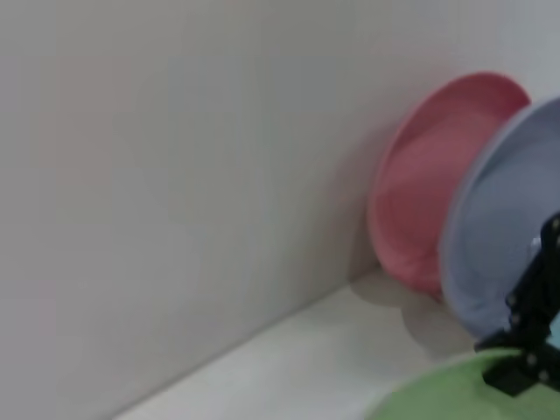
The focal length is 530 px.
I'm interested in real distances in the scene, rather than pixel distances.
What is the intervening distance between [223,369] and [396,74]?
287 mm

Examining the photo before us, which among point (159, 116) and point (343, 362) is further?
point (343, 362)

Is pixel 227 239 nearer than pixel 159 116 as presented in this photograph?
No

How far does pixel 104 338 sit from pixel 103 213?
10.5 centimetres

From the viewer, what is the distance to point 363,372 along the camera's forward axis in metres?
0.434

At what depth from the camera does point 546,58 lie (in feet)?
1.876

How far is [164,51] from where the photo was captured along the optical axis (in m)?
0.326

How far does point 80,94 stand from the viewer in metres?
0.312

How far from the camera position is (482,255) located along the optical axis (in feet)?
1.342

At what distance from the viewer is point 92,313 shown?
38.3 cm

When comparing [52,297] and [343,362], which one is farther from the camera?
[343,362]

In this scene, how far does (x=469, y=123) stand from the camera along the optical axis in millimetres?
446

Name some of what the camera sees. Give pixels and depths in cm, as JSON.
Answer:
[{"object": "pink plate", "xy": [429, 175], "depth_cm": 45.7}]

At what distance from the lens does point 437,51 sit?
1.482 feet

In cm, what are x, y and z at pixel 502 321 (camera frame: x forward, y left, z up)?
(41.7, -17.7, -8.5)

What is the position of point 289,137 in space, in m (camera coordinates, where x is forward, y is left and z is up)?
(0.405, -0.011, 0.057)

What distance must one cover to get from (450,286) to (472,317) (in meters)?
0.038

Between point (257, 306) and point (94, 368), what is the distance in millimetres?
141
